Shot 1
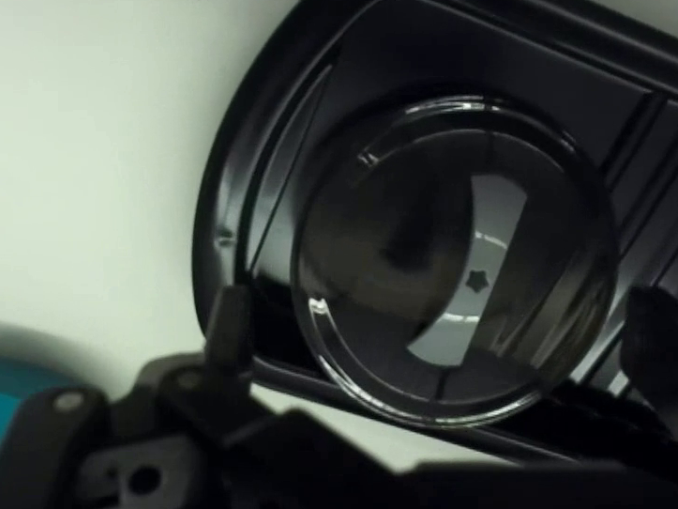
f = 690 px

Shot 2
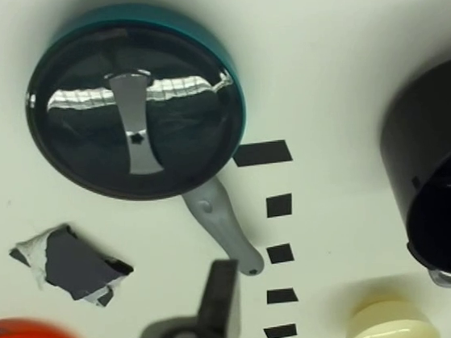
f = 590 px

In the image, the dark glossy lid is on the left.
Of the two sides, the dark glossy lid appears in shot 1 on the right.
